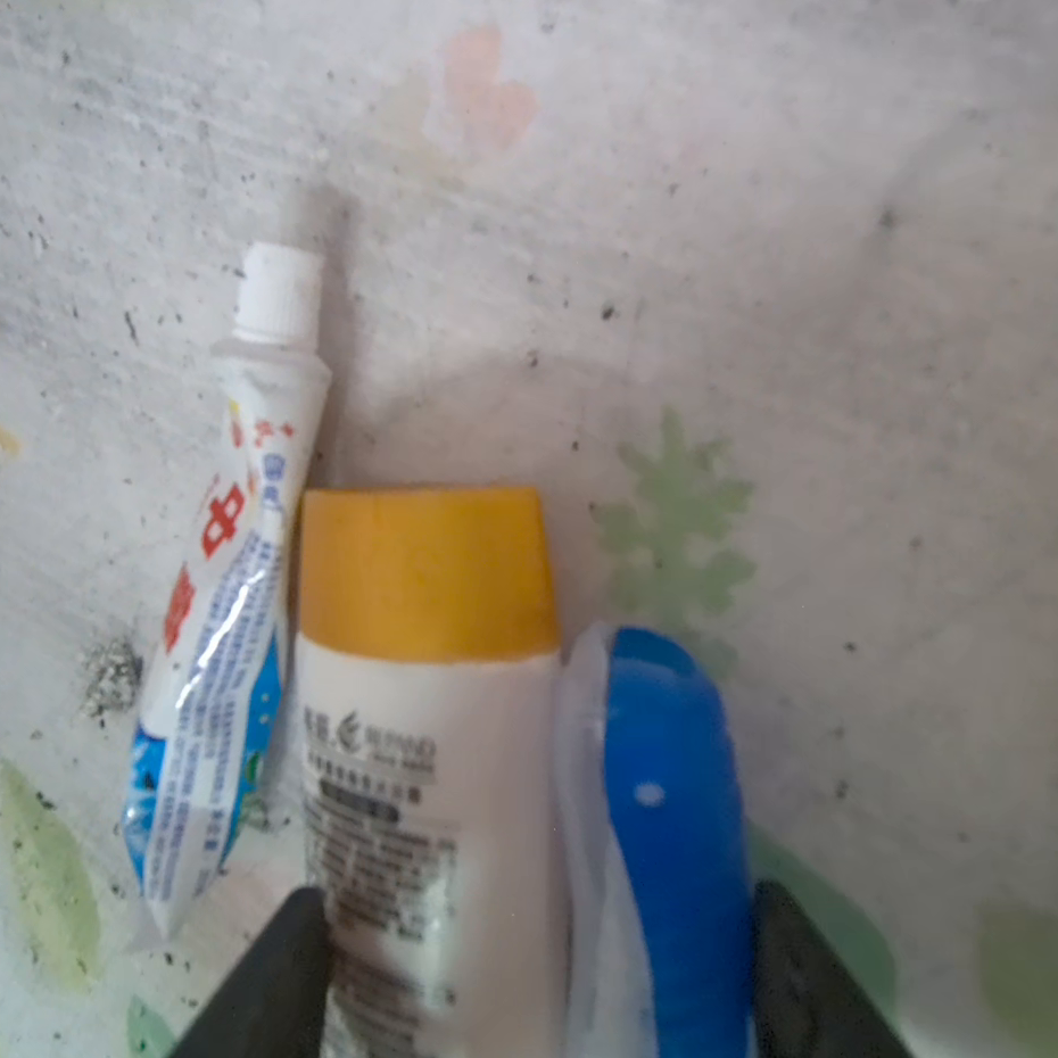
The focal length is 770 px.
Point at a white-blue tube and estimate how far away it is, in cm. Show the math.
Location: (231, 619)
Edges: (161, 935), (307, 248)
Size in the image = sqrt((307 - 161)^2 + (935 - 248)^2) = 702 px
True size ≈ 10.3 cm
Distance = focal length * true size / size in the image = 770 * 10.3 / 702 = 11.3 cm
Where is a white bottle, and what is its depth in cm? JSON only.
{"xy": [419, 713], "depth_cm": 8.6}
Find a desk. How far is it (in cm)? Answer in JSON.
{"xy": [879, 122], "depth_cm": 9.1}
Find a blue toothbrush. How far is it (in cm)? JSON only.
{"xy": [669, 773], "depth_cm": 8.4}
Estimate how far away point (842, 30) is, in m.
0.091
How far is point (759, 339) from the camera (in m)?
0.097
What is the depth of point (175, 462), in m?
0.132
